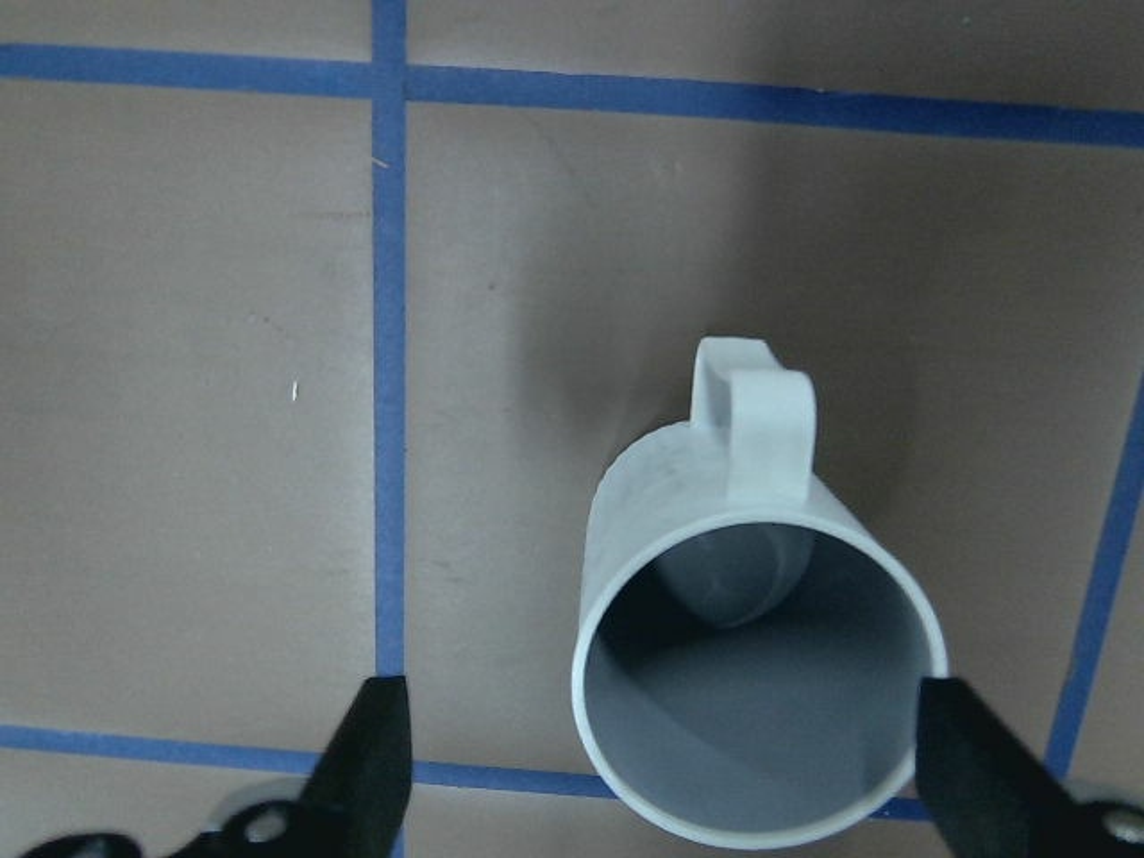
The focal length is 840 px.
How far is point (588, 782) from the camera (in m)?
0.31
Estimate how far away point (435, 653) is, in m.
0.29
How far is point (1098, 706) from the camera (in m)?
0.29
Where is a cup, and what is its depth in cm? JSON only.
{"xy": [757, 644], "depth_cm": 26.6}
